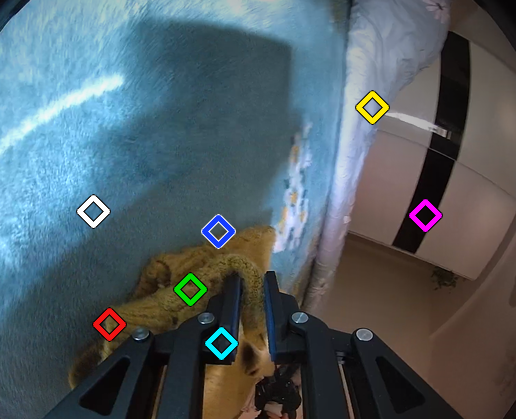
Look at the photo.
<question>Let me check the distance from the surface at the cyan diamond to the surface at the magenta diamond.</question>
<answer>205.8 centimetres.</answer>
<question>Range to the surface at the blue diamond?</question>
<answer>14.8 centimetres.</answer>
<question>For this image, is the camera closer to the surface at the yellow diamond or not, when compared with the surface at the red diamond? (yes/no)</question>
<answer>No.</answer>
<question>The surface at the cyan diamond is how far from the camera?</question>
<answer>6.2 centimetres.</answer>
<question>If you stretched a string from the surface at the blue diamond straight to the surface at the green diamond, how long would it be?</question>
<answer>5.6 centimetres.</answer>
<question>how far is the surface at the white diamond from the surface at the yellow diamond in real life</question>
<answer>61.0 centimetres.</answer>
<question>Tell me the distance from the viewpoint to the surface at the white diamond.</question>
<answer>6.2 centimetres.</answer>
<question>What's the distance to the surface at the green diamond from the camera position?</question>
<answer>9.8 centimetres.</answer>
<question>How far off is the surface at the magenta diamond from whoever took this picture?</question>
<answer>145.6 centimetres.</answer>
